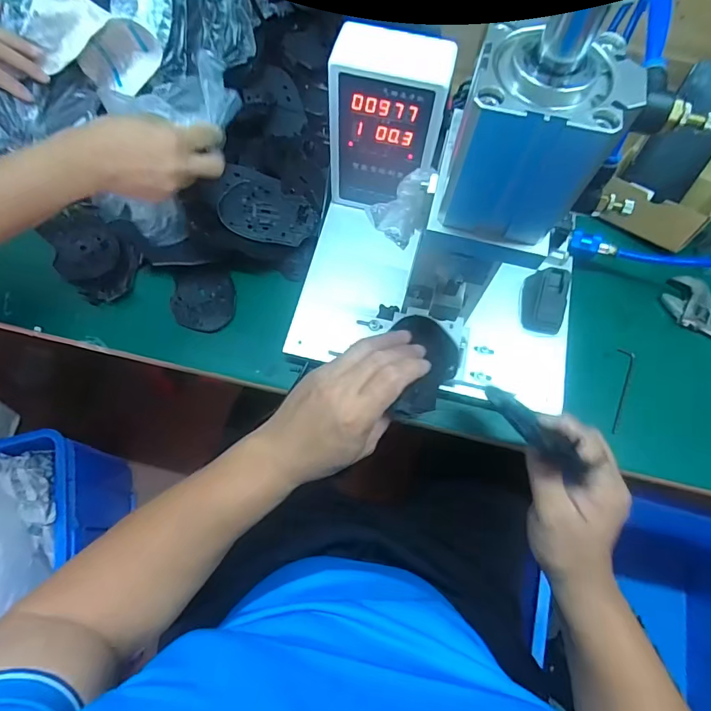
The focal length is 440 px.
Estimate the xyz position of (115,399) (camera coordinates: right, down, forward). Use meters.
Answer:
(-0.672, 0.124, 1.225)

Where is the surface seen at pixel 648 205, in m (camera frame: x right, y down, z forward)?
(0.361, -0.184, 0.539)

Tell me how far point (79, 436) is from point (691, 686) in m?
1.541

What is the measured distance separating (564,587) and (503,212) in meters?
0.303

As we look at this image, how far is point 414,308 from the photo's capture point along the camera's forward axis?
45.0 cm

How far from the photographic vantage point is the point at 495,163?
204mm

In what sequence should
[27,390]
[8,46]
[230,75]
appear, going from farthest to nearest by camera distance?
1. [27,390]
2. [230,75]
3. [8,46]

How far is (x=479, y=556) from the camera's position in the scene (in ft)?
1.726

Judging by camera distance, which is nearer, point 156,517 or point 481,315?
point 156,517

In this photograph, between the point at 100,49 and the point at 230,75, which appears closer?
the point at 100,49

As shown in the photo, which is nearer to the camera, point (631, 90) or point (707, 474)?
point (631, 90)

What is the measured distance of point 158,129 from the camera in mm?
364

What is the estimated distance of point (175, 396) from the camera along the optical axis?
123.3cm

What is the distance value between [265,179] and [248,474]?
1.186ft

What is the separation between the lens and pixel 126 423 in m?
1.208

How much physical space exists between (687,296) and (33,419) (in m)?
1.719

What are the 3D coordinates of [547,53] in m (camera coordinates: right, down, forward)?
(0.079, -0.124, 0.180)

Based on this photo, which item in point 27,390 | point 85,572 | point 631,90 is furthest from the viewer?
point 27,390

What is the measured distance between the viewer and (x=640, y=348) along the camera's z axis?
20.30 inches

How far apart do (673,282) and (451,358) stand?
33.6 cm

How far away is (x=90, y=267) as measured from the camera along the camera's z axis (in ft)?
1.705

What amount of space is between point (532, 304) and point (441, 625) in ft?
1.092

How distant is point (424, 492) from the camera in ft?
1.869
